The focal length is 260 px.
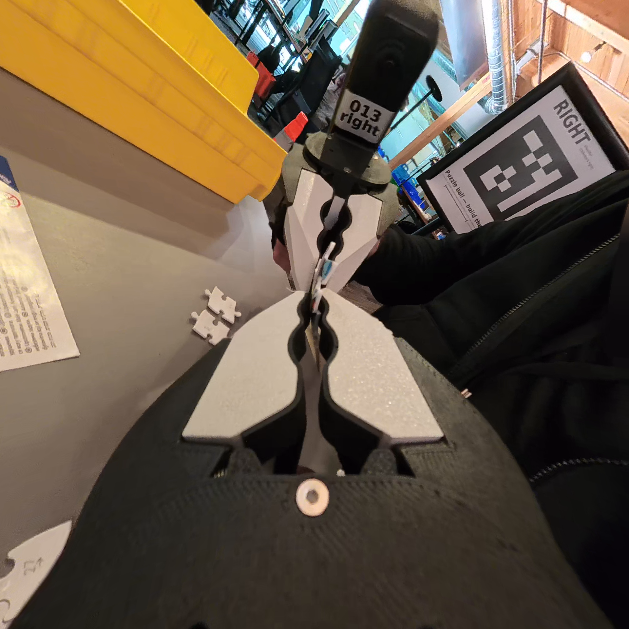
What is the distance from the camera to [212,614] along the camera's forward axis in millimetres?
37

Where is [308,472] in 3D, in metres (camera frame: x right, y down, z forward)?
(-0.005, 0.142, 0.236)

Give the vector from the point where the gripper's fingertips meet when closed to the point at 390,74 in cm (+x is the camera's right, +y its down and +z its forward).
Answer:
(4.8, -14.4, 2.7)

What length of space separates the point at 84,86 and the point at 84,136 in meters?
0.04

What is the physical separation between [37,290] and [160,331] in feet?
0.23

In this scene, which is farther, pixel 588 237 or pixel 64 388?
pixel 588 237

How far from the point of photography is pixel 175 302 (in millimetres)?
222

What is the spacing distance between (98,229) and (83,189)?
0.04 m

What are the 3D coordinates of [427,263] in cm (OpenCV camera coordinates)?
(16.6, -7.4, 38.6)

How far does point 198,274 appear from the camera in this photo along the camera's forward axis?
0.26m

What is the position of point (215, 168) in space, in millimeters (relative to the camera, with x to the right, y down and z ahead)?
(-119, -175, 316)

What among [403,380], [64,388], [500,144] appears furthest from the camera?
[500,144]

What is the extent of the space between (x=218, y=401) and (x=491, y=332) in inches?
11.75

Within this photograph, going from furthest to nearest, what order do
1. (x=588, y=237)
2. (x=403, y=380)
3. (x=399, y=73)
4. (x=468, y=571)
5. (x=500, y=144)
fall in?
1. (x=500, y=144)
2. (x=588, y=237)
3. (x=399, y=73)
4. (x=403, y=380)
5. (x=468, y=571)

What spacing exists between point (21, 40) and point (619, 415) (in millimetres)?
528

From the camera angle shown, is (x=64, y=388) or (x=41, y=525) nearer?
(x=41, y=525)

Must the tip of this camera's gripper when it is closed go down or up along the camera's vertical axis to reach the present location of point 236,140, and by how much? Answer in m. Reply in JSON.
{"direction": "up", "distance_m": 0.181}

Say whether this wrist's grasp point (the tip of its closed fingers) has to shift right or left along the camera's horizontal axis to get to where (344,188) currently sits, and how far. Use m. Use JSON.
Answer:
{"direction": "right", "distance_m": 0.023}

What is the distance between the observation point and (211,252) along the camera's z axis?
0.941 ft

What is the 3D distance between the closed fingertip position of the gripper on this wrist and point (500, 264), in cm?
28.2

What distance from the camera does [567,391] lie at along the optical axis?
0.23 meters

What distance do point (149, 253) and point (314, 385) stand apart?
211 millimetres

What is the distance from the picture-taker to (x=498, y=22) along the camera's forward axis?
3335mm

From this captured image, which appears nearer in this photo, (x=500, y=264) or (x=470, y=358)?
(x=470, y=358)

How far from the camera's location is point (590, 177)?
20.70 inches

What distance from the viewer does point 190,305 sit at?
0.23m

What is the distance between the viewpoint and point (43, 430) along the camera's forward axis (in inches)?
5.13
